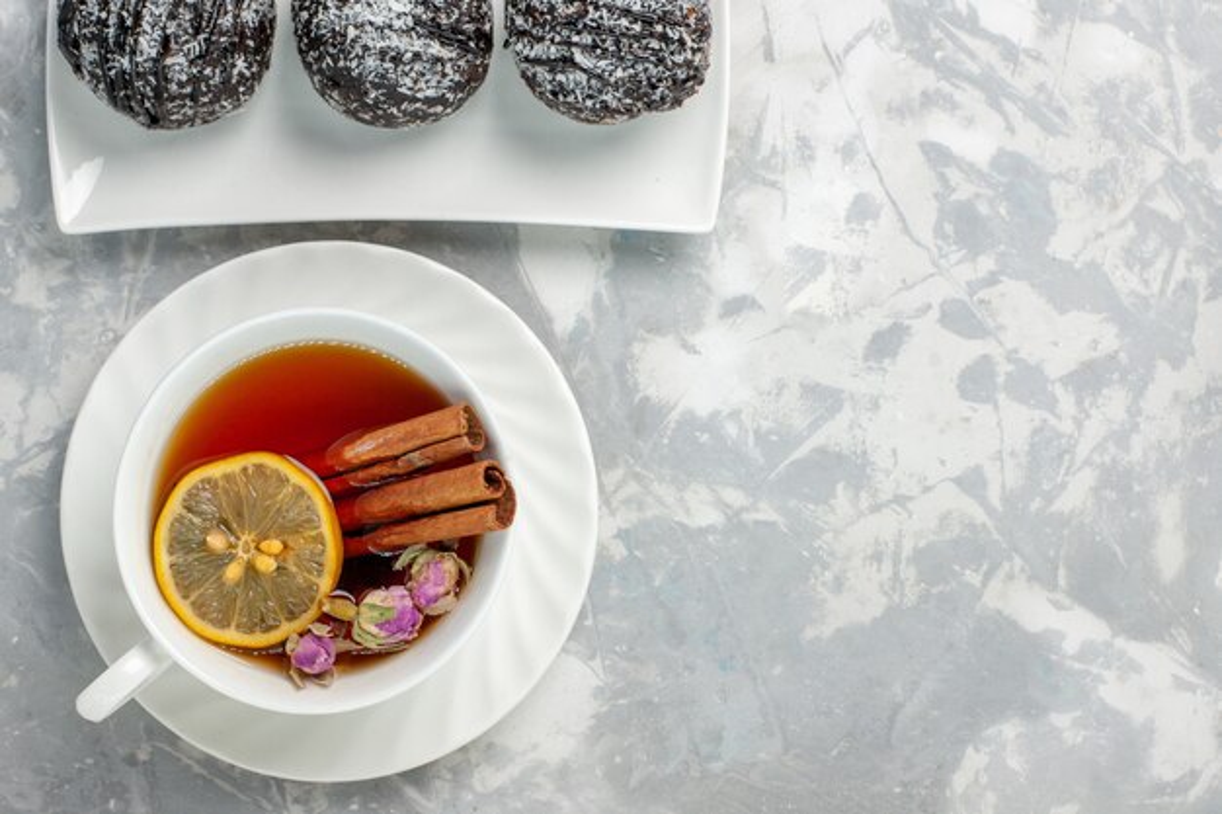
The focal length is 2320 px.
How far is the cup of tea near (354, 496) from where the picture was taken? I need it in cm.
Depth: 65.0 centimeters.

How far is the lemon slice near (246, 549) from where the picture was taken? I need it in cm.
Depth: 62.8 centimeters.

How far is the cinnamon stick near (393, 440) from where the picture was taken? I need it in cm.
Depth: 63.6 centimeters.

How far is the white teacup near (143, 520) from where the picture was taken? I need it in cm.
Depth: 61.9 centimeters.

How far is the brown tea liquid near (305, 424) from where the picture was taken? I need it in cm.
Depth: 65.4 centimeters.

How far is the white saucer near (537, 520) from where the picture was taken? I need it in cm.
Depth: 66.0 centimeters.

